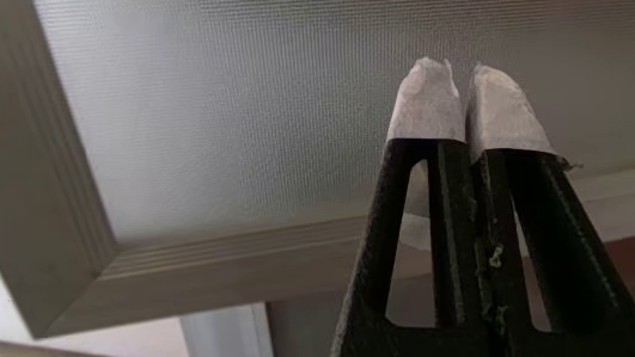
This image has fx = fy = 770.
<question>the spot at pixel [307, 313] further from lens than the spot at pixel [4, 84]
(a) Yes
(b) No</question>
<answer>a</answer>
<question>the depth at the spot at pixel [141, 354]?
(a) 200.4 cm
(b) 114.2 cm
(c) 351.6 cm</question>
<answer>b</answer>
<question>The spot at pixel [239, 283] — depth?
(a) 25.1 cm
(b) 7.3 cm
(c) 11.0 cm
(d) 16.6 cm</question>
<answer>a</answer>
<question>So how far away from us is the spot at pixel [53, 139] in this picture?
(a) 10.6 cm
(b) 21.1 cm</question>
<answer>b</answer>
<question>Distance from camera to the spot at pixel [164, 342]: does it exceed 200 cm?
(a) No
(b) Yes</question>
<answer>a</answer>
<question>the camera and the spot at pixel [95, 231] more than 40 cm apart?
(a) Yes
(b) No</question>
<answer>b</answer>
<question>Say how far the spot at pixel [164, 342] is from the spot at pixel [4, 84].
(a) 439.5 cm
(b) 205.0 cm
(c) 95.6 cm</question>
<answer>c</answer>
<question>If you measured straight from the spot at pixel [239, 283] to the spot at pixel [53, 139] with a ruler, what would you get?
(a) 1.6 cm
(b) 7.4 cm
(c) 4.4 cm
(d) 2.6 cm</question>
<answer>b</answer>
